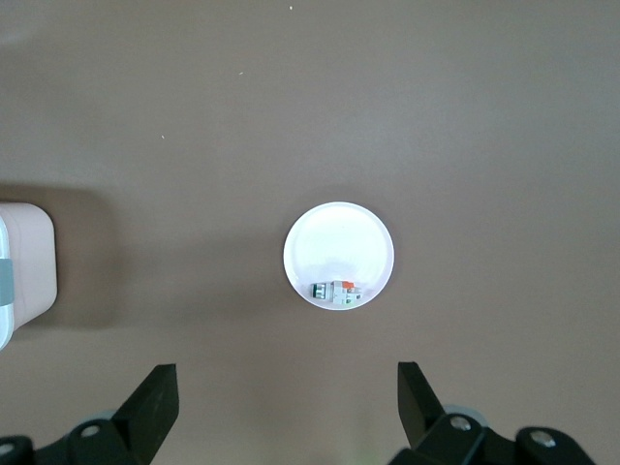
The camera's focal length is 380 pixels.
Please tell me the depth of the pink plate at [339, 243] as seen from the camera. 64.0 cm.
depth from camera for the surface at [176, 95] 61.7 cm.
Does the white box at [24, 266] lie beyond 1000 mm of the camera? No.
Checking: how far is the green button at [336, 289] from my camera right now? 62.1 cm.
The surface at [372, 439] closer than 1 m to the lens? Yes.
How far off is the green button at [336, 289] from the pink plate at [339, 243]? 7.7 cm.
